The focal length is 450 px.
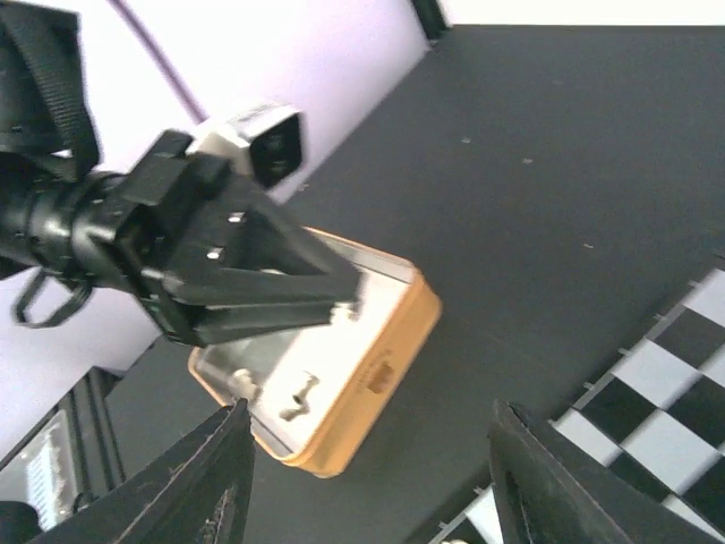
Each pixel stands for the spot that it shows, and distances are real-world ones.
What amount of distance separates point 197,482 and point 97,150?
0.687 ft

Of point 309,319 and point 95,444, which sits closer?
point 309,319

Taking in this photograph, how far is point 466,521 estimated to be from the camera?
0.27 m

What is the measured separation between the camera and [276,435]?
0.40 metres

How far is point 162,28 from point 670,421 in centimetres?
60.5

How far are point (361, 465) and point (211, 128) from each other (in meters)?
0.26

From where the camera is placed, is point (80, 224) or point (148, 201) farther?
point (80, 224)

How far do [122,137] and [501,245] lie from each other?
457 millimetres

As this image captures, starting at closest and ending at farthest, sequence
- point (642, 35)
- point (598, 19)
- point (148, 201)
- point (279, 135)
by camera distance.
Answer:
point (148, 201)
point (279, 135)
point (642, 35)
point (598, 19)

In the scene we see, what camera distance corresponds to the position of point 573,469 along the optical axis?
6.3 cm

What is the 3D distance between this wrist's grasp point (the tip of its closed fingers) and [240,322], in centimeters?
13.0

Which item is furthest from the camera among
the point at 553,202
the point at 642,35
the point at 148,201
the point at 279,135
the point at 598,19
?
the point at 598,19

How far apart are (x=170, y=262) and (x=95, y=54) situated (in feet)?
1.44

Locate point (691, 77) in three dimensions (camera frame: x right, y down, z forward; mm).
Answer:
(297, -174, 390)

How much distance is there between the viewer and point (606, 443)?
25.8 centimetres

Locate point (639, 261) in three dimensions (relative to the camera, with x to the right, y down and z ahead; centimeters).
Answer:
(20.7, -0.9, 32.3)

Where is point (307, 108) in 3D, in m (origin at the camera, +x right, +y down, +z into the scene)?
(-0.074, -0.242, 0.649)

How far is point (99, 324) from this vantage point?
607mm

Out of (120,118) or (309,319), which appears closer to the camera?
(309,319)

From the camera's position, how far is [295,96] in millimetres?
632

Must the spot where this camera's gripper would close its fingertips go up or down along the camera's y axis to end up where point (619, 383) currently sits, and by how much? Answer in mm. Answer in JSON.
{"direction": "down", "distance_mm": 35}

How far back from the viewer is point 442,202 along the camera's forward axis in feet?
1.51

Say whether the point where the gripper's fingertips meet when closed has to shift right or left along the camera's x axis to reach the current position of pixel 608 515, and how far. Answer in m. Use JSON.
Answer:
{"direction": "right", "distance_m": 0.027}

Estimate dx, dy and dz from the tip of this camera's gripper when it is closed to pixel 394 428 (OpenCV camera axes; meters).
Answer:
(0.026, 0.089, 0.251)

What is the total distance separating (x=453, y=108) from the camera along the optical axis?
543 millimetres

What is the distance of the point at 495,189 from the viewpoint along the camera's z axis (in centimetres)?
43.3
